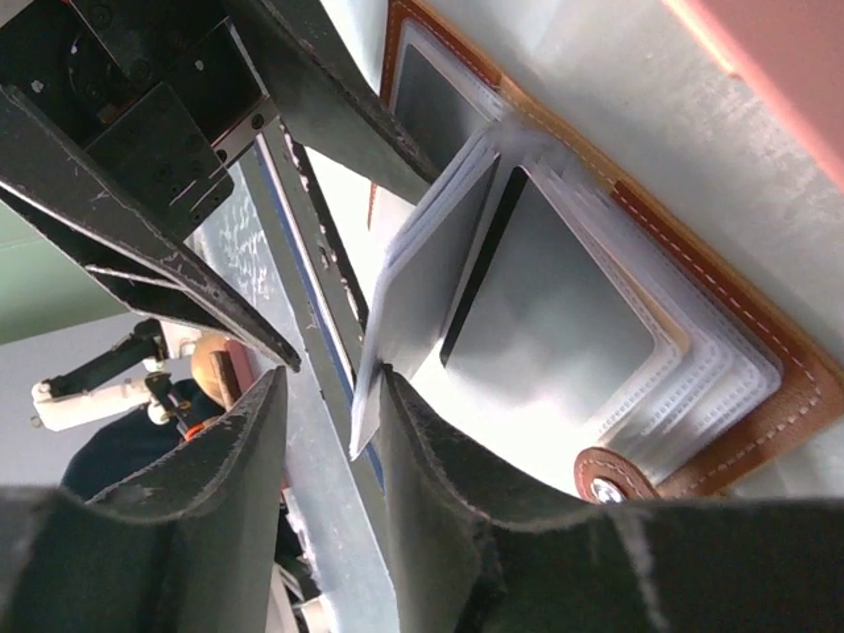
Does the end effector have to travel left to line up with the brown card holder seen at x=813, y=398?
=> no
